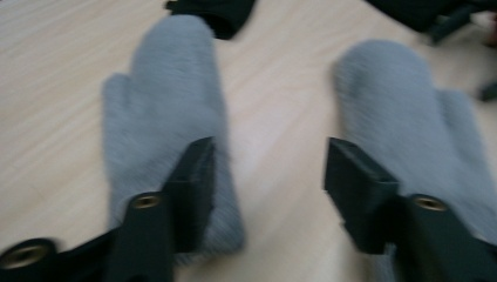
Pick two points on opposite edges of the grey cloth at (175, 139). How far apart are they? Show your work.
True size ~ 9.2 cm
Edges: (104, 150), (226, 132)
Size in pixels = sqrt((226 - 104)**2 + (150 - 132)**2) = 123 px
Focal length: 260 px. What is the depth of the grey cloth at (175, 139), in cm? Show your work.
Distance from the camera = focal length * true size / size in pixels = 260 * 9.2 / 123 = 19.4 cm
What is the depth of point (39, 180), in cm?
18.7
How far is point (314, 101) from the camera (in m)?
0.23
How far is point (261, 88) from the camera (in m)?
0.24
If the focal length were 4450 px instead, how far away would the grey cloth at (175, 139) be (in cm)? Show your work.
Distance from the camera = focal length * true size / size in pixels = 4450 * 9.2 / 123 = 332.8 cm
